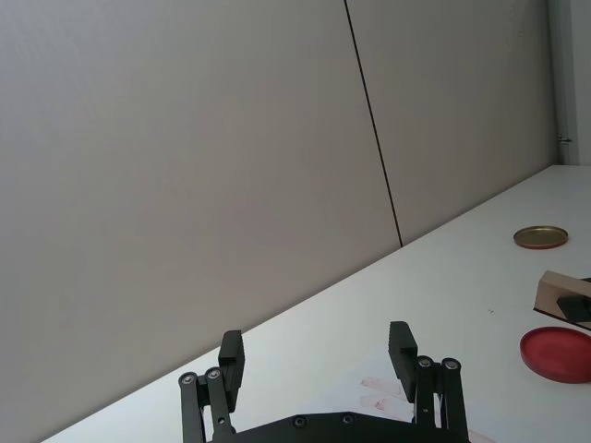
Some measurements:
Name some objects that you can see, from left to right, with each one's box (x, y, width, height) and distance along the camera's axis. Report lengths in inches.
- white paper sheet: [301, 349, 228, 94], 13.3 in
- gold jar lid: [513, 225, 55, 24], 19.8 in
- red lid: [520, 327, 71, 56], 12.4 in
- brown cardboard box: [534, 270, 57, 60], 10.8 in

